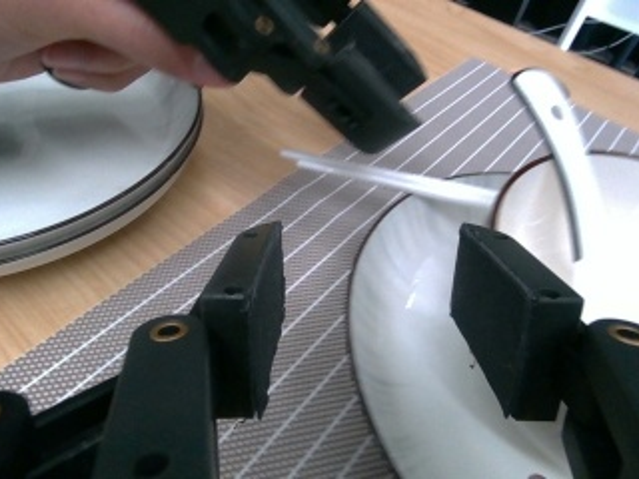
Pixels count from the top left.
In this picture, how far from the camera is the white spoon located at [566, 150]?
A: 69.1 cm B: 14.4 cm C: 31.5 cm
B
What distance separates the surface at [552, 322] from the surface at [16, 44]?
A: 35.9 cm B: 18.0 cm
B
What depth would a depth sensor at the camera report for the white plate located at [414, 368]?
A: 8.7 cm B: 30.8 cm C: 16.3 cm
C
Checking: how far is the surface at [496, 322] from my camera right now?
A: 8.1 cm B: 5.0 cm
A
